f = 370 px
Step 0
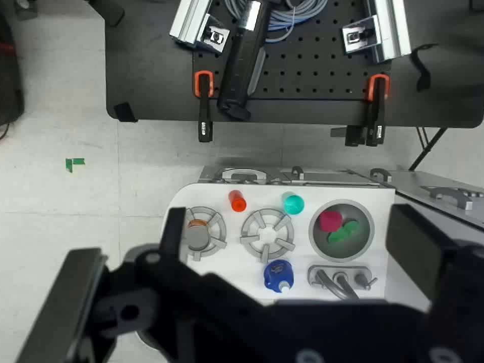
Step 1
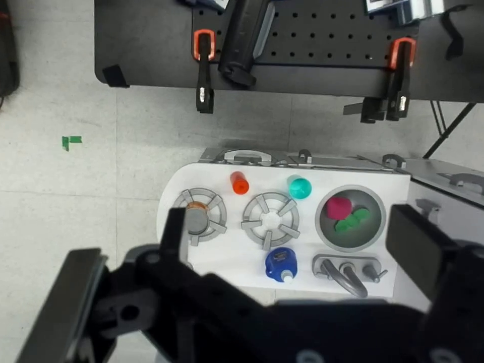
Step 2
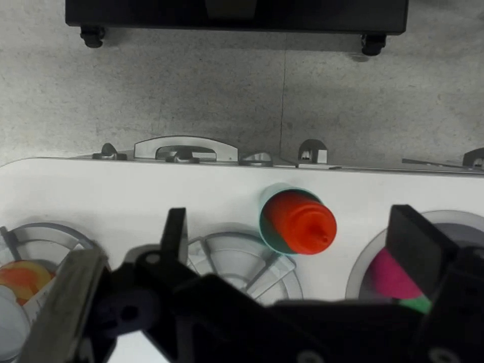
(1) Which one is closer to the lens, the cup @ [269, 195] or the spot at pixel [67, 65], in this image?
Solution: the cup @ [269, 195]
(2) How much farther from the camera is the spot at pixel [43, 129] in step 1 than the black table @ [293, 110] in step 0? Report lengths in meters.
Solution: 0.71 m
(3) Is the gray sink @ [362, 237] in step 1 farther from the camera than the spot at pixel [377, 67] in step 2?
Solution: yes
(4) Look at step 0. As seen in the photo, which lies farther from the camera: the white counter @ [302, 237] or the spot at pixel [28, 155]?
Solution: the spot at pixel [28, 155]
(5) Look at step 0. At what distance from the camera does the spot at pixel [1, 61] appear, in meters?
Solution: 1.21 m
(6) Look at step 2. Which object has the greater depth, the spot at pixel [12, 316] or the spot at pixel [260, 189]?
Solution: the spot at pixel [260, 189]
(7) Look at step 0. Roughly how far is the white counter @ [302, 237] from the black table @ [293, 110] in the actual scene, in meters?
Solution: 0.43 m
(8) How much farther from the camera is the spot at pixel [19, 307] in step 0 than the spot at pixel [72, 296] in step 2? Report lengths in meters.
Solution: 1.37 m
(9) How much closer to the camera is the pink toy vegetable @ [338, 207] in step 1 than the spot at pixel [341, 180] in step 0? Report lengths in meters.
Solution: 0.17 m
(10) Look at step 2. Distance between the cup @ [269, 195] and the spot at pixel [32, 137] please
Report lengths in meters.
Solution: 0.69 m
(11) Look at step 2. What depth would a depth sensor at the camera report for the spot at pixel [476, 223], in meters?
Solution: 0.33 m
